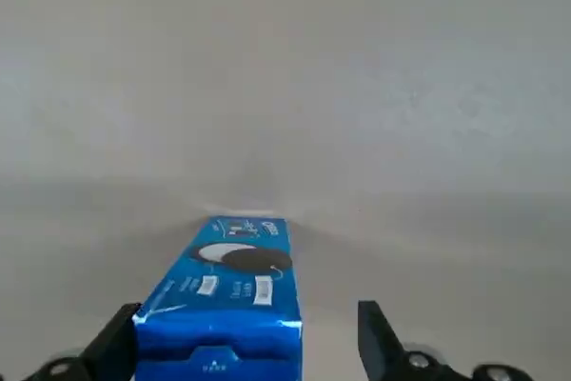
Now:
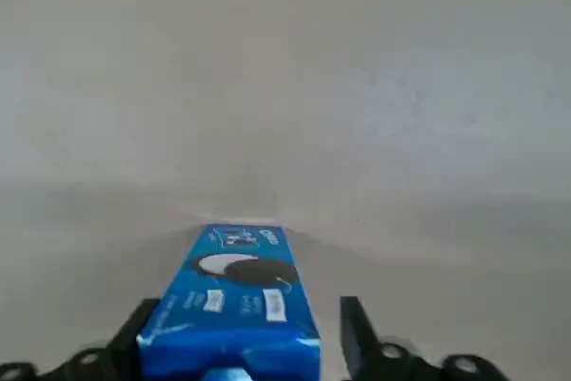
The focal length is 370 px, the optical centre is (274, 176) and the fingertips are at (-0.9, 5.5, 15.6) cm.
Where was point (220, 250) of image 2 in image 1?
[221, 240]
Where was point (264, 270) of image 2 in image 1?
[259, 259]
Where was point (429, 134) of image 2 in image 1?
[430, 131]
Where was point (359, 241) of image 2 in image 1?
[360, 234]
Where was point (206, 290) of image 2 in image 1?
[202, 275]
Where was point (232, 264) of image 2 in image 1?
[230, 252]
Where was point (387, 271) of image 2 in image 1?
[388, 265]
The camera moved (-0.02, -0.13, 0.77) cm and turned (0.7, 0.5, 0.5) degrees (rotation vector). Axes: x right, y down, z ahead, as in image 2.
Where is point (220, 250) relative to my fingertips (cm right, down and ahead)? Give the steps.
Same point in image 1: (221, 240)
Lens distortion: small
Without the rotation = (221, 240) rotated by (-0.7, -0.5, -0.5) degrees = (218, 245)
Shift in y = 245 - 250 = -5 px, too small to triangulate
Depth by eye ~ 22.1 cm
Right of the camera = (x - centre x) * depth / focal length = (220 - 274) * 22.1 / 370 = -3.2 cm
Down from the camera = (y - centre y) * depth / focal length = (250 - 176) * 22.1 / 370 = 4.4 cm
From the fingertips = (right, down, depth) - fingertips = (-3.2, 4.4, 22.1) - (-0.9, 5.5, 15.6) = (-2.3, -1.1, 6.5) cm
Would closing now pinch that exact spot? no
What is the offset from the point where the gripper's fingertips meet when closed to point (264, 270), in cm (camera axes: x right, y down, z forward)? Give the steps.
Same point in image 1: (259, 259)
Lens distortion: small
Without the rotation = (259, 259) rotated by (-0.7, -0.5, -0.5) degrees = (256, 264)
Shift in x = 256 - 264 = -8 px, too small to triangulate
Depth by eye ~ 19.2 cm
Right of the camera = (x - centre x) * depth / focal length = (264 - 274) * 19.2 / 370 = -0.5 cm
Down from the camera = (y - centre y) * depth / focal length = (270 - 176) * 19.2 / 370 = 4.9 cm
From the fingertips = (right, down, depth) - fingertips = (-0.5, 4.9, 19.2) - (-0.9, 5.5, 15.6) = (0.4, -0.6, 3.6) cm
Would closing now pinch that exact spot? no
